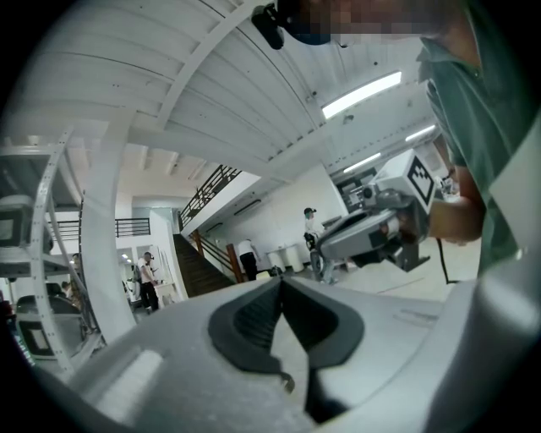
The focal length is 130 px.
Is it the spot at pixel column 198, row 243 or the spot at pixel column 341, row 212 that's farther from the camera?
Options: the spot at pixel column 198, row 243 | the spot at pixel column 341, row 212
the spot at pixel column 198, row 243
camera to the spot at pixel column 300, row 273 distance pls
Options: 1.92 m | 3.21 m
3.21 m
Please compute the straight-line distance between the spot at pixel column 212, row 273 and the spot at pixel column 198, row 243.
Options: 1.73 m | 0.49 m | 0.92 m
1.73 m
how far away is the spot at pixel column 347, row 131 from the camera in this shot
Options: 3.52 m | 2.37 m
2.37 m
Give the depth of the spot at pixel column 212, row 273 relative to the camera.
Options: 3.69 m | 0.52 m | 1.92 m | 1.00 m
3.69 m
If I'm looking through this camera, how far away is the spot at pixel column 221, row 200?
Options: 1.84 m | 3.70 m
3.70 m
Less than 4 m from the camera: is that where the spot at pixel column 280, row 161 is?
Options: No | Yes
Yes
